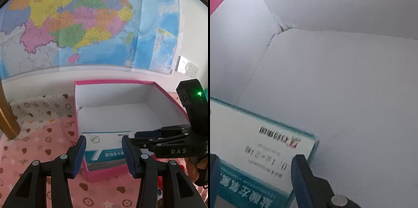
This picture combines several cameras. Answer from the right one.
the depth at the white-and-teal cardboard medicine carton at pixel 242,139?
[A] 14 centimeters
[B] 62 centimeters
[C] 30 centimeters
=> A
depth check: pixel 413,57 vs pixel 256,29, which is farther
[A] pixel 413,57
[B] pixel 256,29
=> B
Is the distance from the camera to pixel 362,201 greater than the distance to pixel 254,101?
[A] No
[B] Yes
=> A
Checking: how far is pixel 303,95 from the white-and-teal cardboard medicine carton at pixel 242,139?
[A] 2 centimeters
[B] 4 centimeters
[C] 9 centimeters
[D] 1 centimeter
=> C
Between pixel 362,201 and pixel 256,29, how far is it?
[A] 21 centimeters
[B] 44 centimeters
[C] 31 centimeters
=> A
Now find how far pixel 413,57 is from pixel 254,101.
[A] 33 centimeters
[B] 63 centimeters
[C] 118 centimeters
[D] 18 centimeters
=> D
What depth would a depth sensor at the camera report for pixel 417,87?
[A] 41 centimeters
[B] 197 centimeters
[C] 90 centimeters
[D] 19 centimeters
=> D
Given 30 centimeters, is pixel 303,95 nearer the camera than that?
[A] No
[B] Yes
=> B
